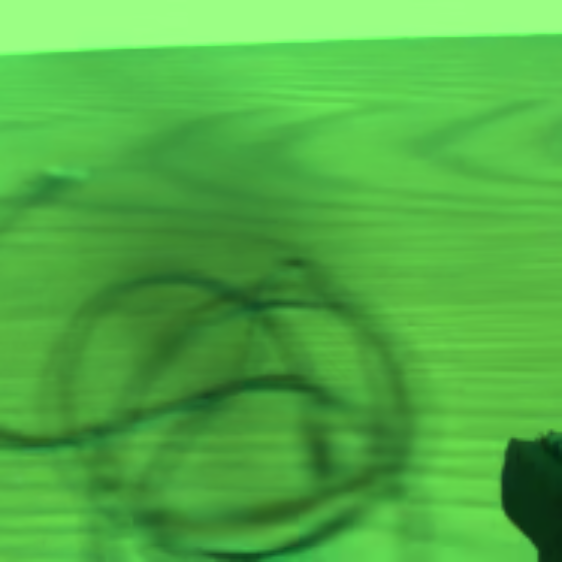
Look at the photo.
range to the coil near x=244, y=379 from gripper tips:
23.1 centimeters
